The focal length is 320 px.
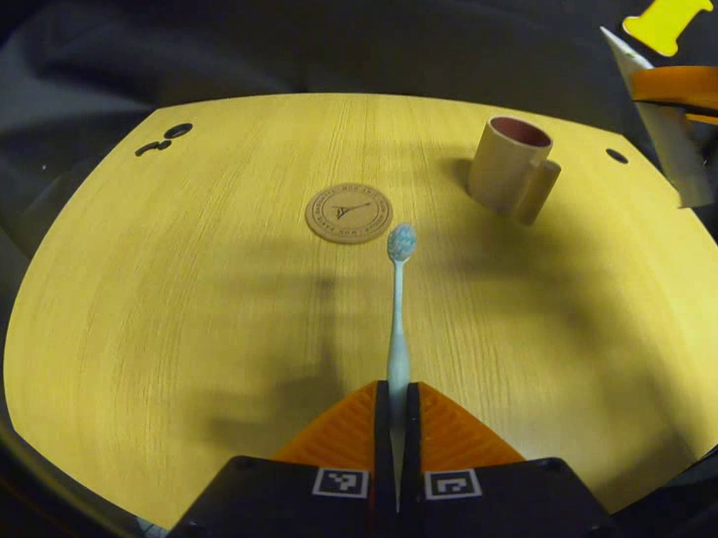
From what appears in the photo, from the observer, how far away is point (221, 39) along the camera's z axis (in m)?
0.336

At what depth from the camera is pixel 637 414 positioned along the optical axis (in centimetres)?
16.4

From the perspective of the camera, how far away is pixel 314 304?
0.238 m

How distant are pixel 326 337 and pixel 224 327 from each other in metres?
0.079

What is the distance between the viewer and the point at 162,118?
433 mm

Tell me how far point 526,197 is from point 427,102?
0.326 meters

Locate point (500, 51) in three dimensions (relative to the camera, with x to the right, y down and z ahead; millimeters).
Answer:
(223, -414, 370)

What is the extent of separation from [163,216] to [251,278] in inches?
5.83

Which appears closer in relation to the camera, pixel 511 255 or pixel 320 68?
pixel 511 255

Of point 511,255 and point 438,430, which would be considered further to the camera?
point 511,255

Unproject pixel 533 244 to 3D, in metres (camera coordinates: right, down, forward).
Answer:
(0.173, -0.026, 0.280)

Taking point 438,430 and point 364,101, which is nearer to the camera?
point 438,430

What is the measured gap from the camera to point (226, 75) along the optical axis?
1.348 ft

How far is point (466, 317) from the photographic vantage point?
0.233 m

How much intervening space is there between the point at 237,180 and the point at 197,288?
0.510ft

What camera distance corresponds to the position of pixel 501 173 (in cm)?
27.5

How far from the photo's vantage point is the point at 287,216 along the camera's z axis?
29.4 cm
